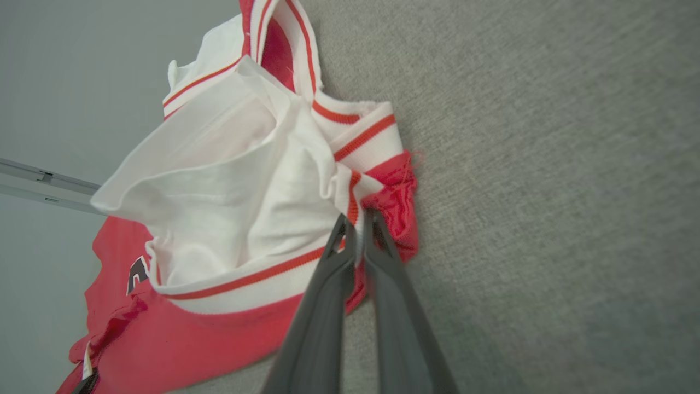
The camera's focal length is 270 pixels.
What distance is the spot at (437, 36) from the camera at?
110 millimetres

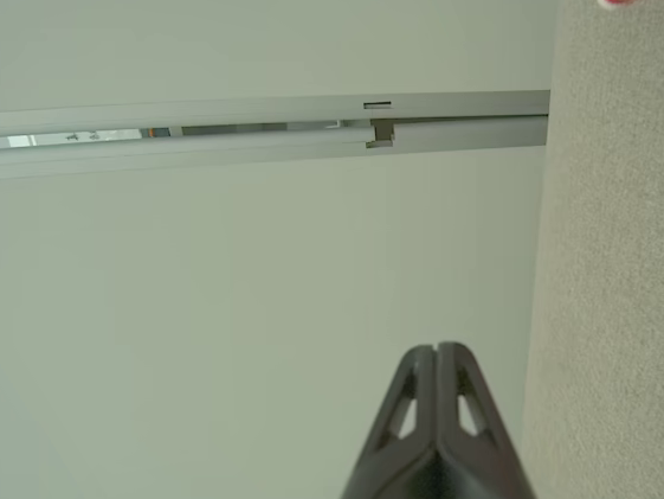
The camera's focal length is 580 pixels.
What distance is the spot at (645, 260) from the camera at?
252 millimetres

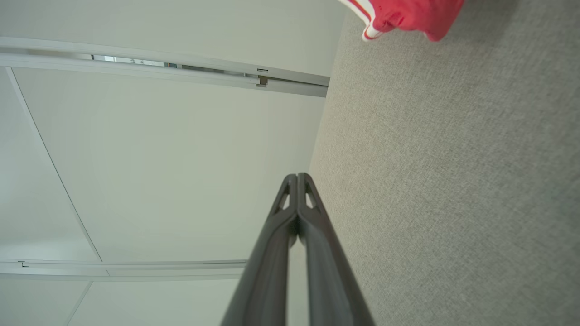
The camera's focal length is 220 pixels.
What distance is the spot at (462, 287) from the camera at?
148 millimetres

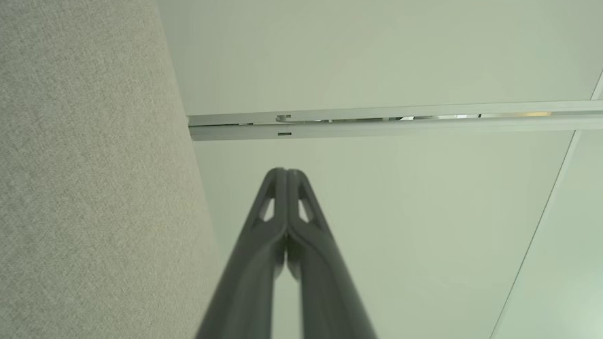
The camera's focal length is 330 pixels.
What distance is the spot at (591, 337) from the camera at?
1279 millimetres

